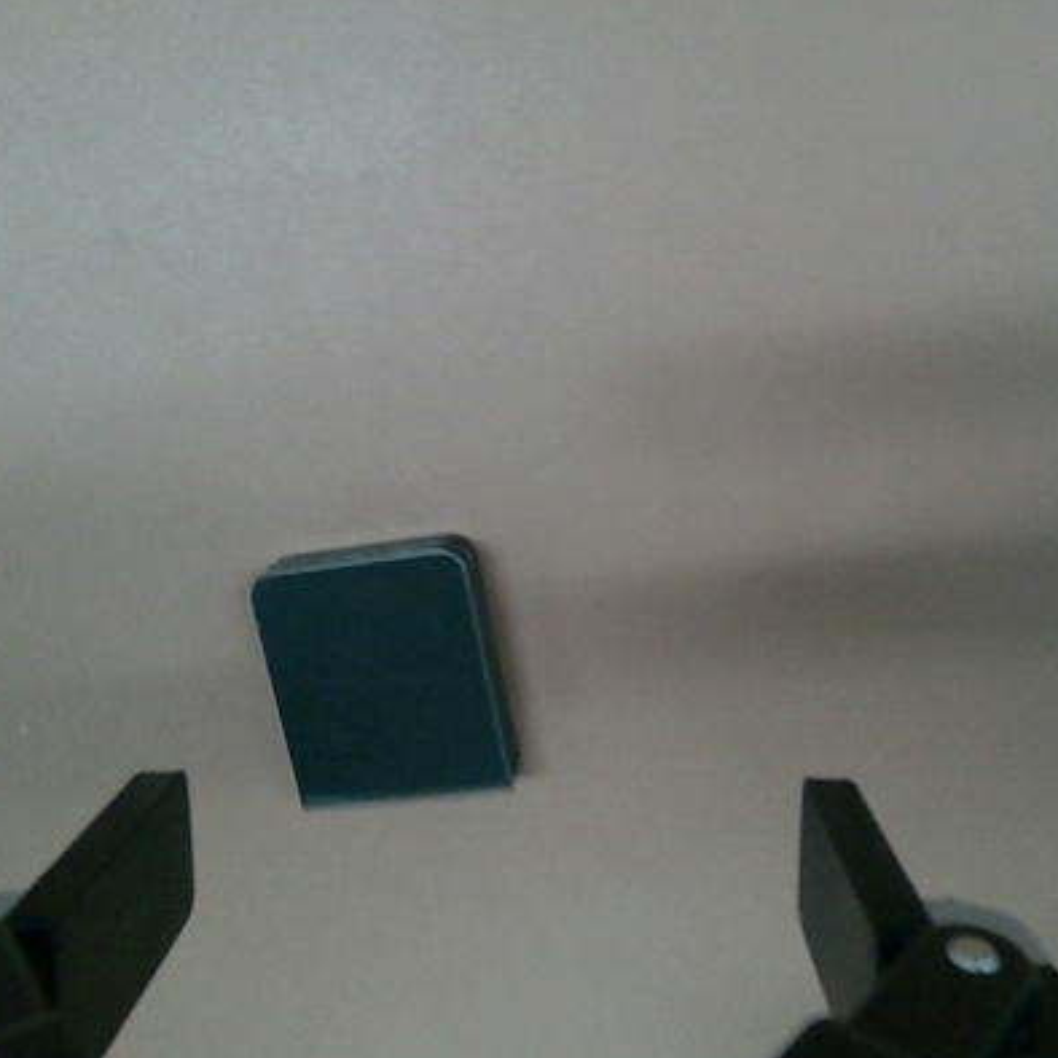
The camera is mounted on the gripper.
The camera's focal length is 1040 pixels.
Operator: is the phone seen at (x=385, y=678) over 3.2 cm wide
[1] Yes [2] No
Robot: [1]
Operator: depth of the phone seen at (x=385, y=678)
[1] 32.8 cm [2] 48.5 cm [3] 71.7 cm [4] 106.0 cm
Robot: [1]
